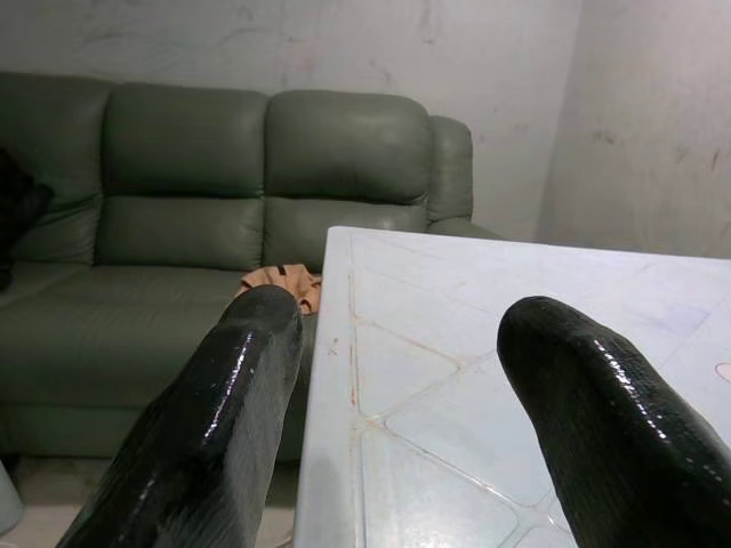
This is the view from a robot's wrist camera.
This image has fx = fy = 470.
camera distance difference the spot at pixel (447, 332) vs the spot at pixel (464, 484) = 0.186 meters.
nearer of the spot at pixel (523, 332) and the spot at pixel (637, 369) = The spot at pixel (637, 369).
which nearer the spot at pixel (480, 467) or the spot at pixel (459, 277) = The spot at pixel (480, 467).
